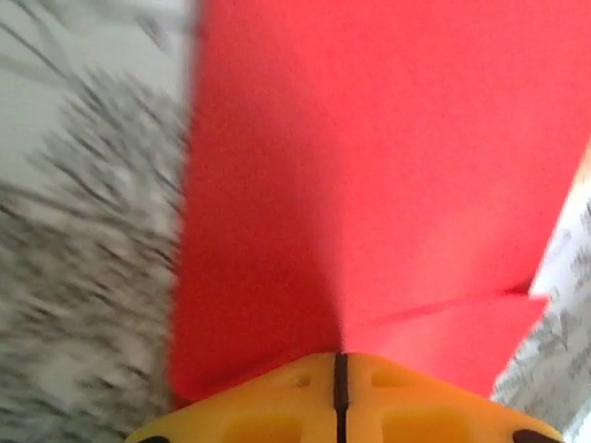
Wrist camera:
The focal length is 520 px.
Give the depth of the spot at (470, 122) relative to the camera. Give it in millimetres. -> Approximately 92 millimetres
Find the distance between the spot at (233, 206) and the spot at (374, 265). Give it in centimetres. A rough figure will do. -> Approximately 3 centimetres
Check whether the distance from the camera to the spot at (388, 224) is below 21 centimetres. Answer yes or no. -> Yes
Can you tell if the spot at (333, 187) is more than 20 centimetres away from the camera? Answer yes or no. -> No
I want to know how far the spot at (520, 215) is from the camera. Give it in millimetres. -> Approximately 115 millimetres
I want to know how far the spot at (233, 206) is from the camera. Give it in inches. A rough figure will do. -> Approximately 3 inches
